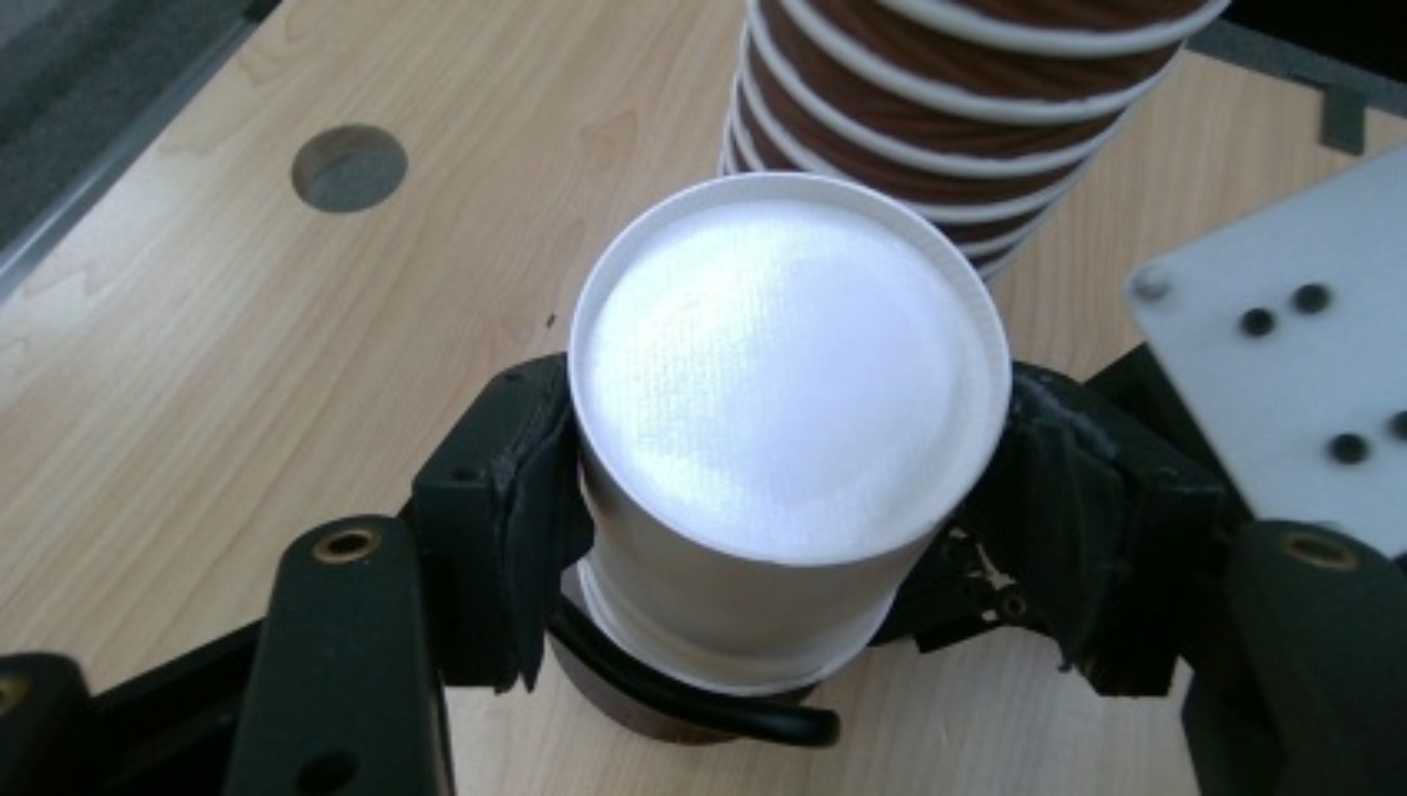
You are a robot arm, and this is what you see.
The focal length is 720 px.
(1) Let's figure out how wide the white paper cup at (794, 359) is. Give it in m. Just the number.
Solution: 0.049
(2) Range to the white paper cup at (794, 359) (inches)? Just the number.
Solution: 3.5
